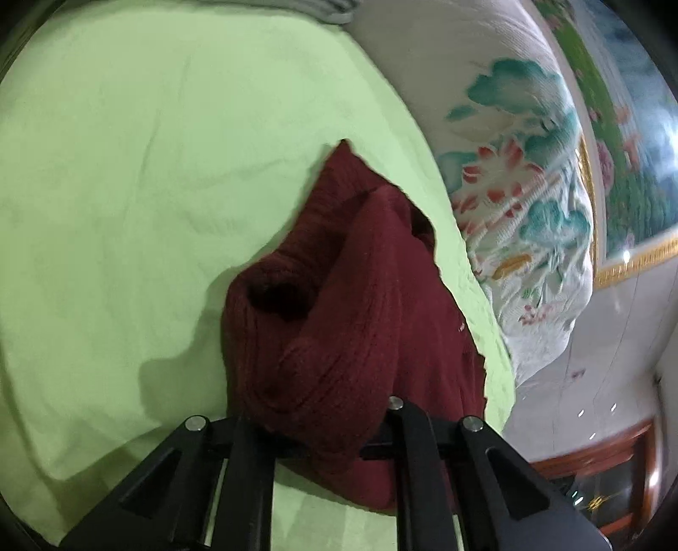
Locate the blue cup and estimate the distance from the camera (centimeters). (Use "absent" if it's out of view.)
absent
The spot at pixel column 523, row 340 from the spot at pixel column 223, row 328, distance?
about 92.1 centimetres
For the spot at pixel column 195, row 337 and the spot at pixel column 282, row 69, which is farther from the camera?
the spot at pixel column 282, row 69
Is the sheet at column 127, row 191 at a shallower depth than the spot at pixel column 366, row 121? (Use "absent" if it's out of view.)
yes
